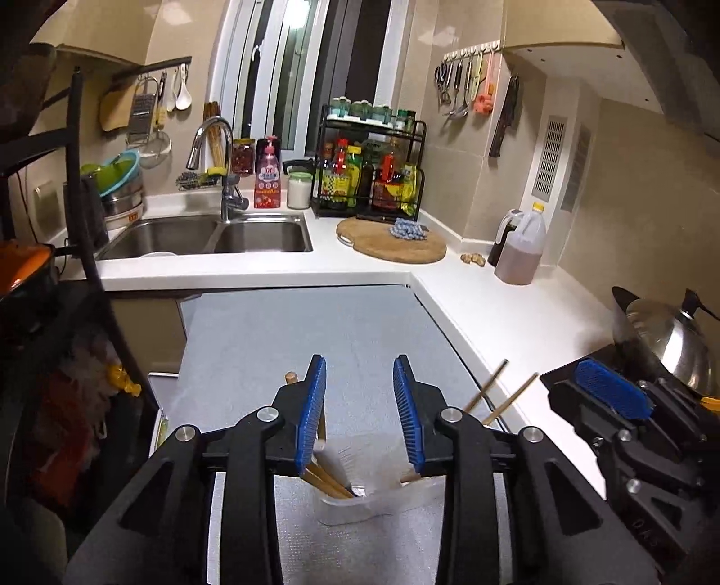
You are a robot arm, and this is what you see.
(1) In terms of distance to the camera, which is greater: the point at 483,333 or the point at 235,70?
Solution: point at 235,70
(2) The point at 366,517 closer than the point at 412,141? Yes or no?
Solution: Yes.
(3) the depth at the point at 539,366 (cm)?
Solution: 43.6
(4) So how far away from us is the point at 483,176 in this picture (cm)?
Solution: 71.0
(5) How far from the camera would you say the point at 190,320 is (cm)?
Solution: 54.9
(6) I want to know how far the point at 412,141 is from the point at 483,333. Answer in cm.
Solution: 85.5
